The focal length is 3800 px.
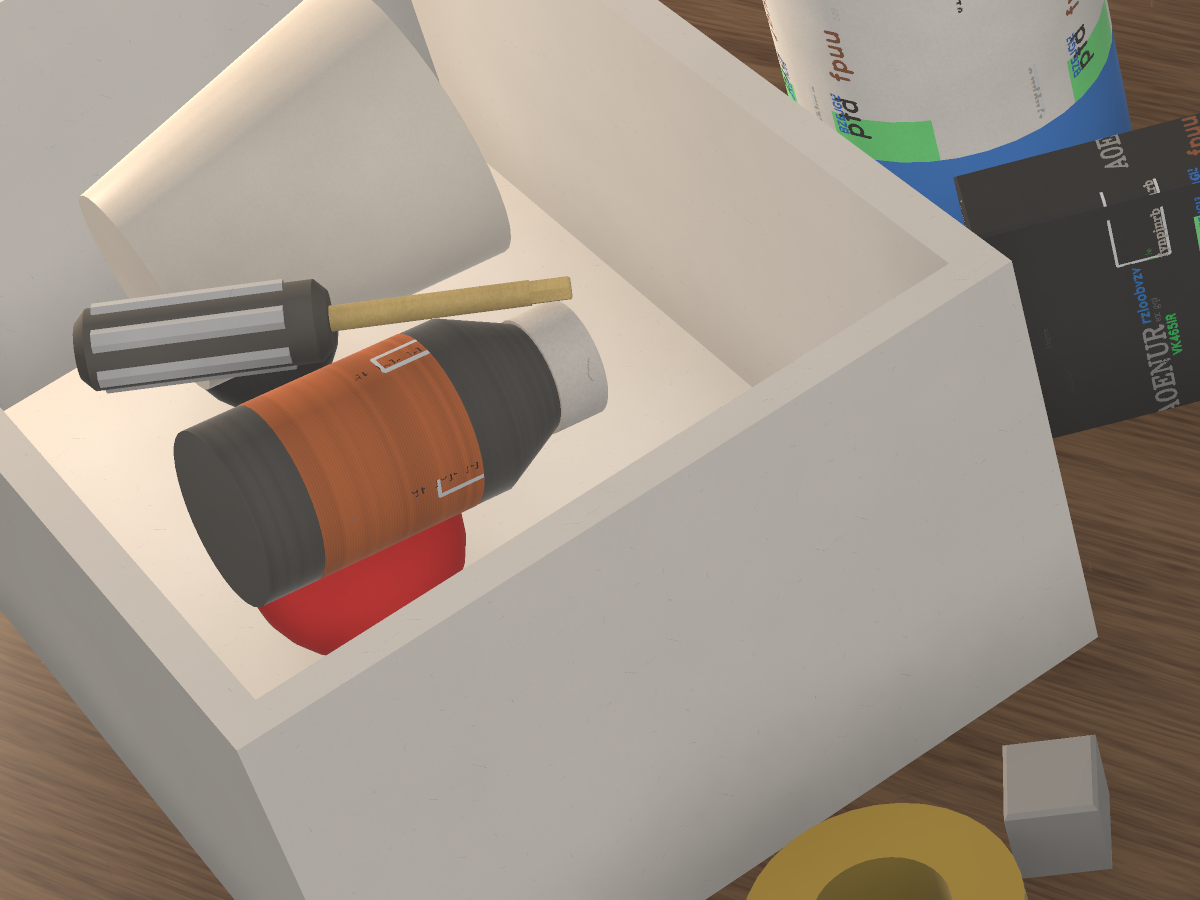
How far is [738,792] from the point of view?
0.864 metres

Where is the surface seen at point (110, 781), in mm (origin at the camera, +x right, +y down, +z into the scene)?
(-123, 83, 953)

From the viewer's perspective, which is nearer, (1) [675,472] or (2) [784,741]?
(1) [675,472]

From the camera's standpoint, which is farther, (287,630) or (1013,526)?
(287,630)

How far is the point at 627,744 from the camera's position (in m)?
0.837

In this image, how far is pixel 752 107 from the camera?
890mm

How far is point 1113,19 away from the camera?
1078mm

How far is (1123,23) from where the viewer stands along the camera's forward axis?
107.5 centimetres

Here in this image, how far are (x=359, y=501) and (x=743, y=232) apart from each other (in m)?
0.126

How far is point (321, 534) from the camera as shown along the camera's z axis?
34.51 inches

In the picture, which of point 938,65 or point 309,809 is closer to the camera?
point 309,809

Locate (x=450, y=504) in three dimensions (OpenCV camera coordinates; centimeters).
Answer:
(-3.5, 1.3, 89.6)

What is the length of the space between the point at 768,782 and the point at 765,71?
29.7cm

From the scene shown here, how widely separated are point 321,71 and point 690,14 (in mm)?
202

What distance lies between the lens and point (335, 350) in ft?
3.377

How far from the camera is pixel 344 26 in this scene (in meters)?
0.960

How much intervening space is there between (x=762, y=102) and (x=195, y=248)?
15.3 cm
